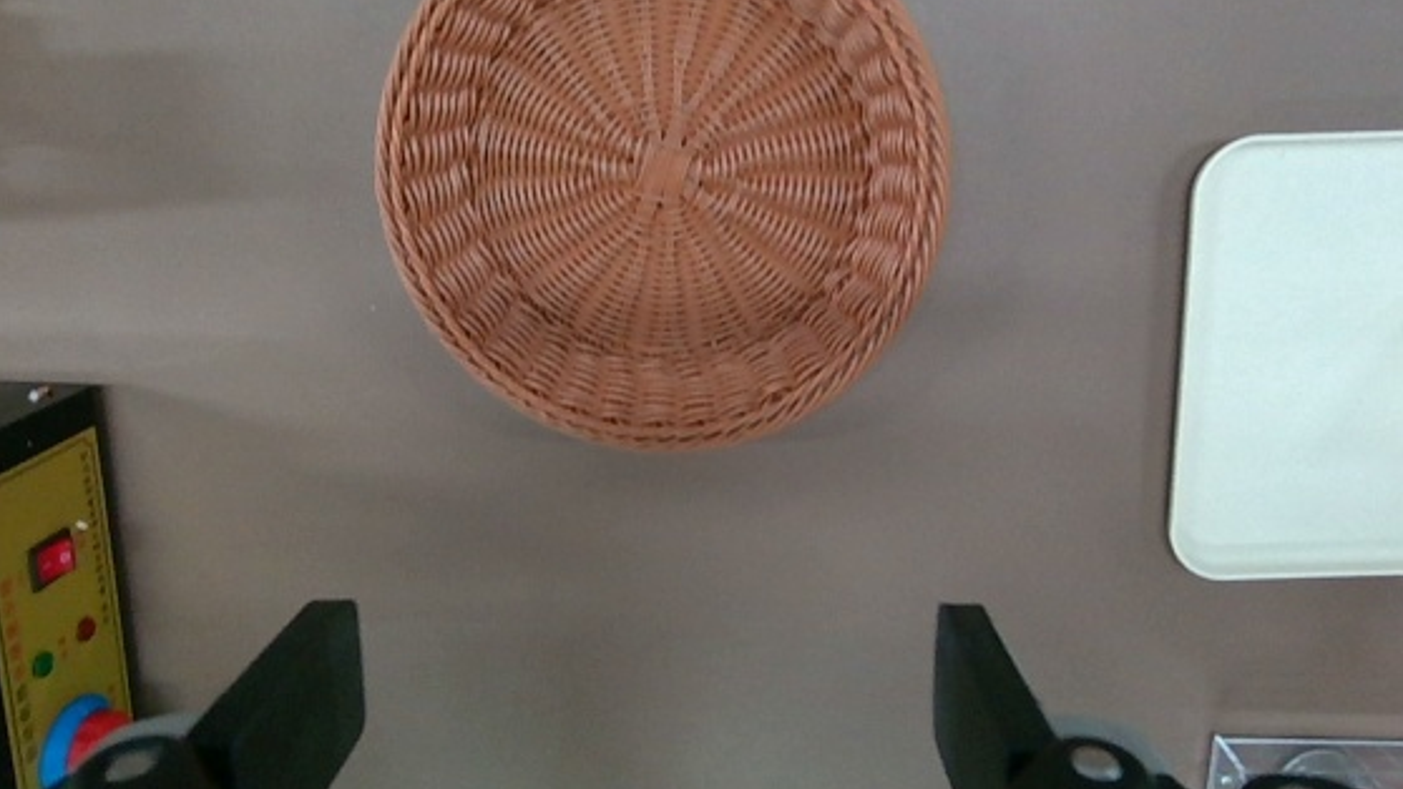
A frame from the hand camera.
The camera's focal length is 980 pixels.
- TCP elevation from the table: 40.6cm
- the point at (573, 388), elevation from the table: 3.9cm
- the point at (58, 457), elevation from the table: 5.1cm
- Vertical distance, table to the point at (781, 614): 0.0cm
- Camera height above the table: 55.5cm
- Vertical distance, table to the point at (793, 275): 1.5cm
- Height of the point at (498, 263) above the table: 1.6cm
